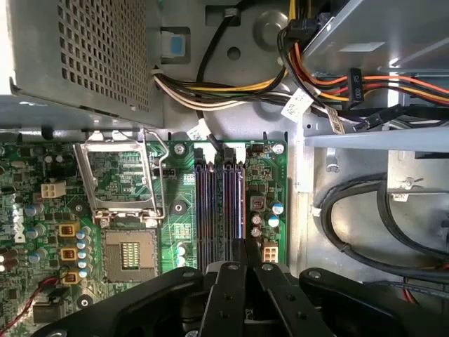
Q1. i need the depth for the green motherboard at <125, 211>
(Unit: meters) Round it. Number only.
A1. 0.20

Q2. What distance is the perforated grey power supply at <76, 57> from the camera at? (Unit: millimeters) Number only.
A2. 85

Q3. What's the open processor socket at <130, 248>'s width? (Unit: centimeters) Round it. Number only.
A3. 4

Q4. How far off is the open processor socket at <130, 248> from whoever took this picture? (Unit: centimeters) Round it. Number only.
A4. 21

